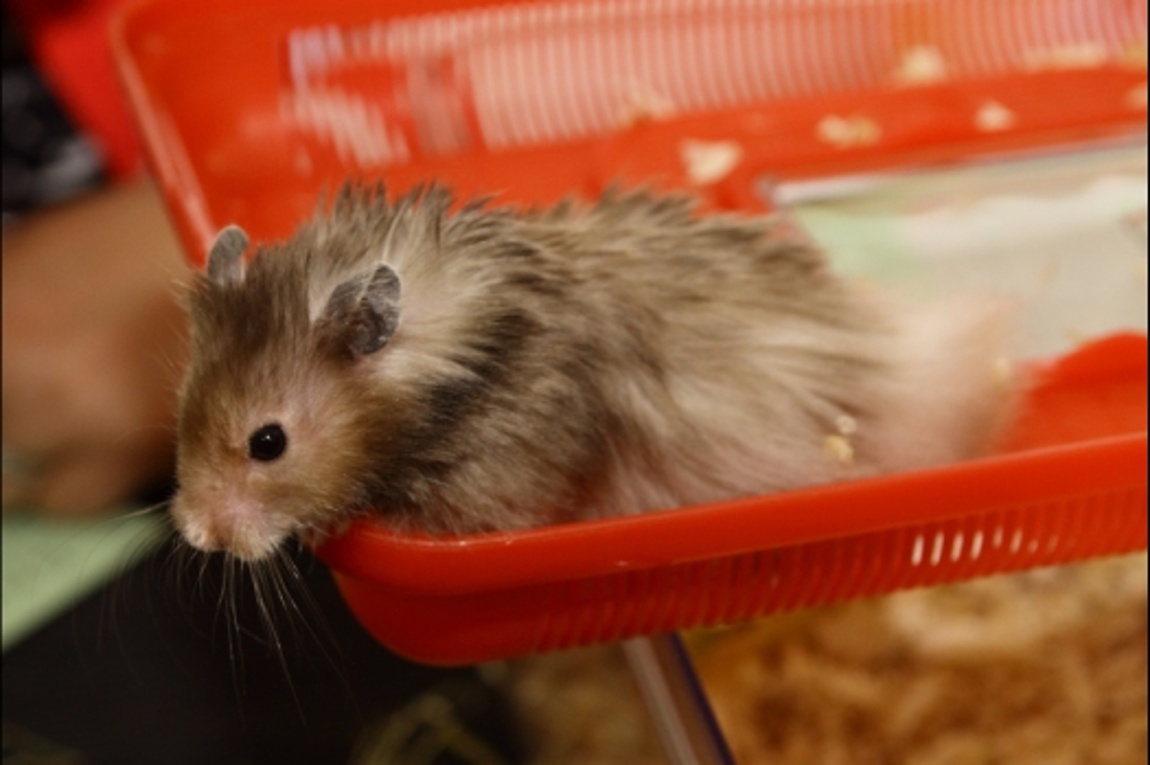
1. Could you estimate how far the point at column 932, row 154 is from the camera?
around 374 mm
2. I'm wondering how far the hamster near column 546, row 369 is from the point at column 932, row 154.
around 144 mm
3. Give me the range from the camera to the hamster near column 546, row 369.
around 262 mm
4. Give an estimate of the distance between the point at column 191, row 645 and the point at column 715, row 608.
around 90 mm
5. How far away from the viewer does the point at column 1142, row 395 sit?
around 310 mm
